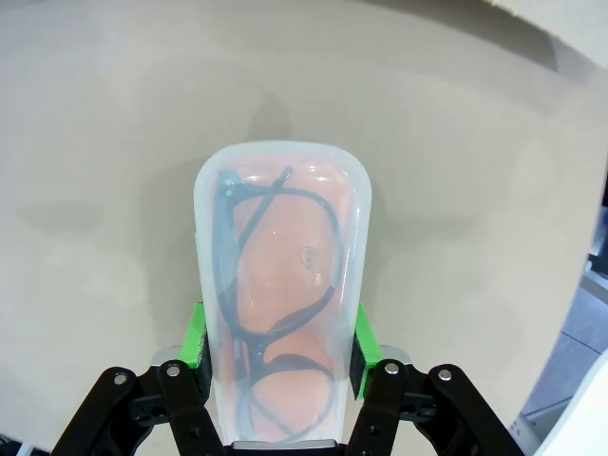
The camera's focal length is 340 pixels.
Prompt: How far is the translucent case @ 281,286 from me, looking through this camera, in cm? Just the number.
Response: 11.6

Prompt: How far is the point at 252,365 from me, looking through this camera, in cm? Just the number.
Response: 12.1

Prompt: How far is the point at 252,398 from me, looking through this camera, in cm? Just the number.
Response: 12.4

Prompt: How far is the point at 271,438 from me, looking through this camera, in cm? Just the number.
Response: 12.9

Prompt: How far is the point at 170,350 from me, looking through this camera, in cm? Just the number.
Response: 11.0

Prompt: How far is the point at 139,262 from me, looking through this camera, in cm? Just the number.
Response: 16.6

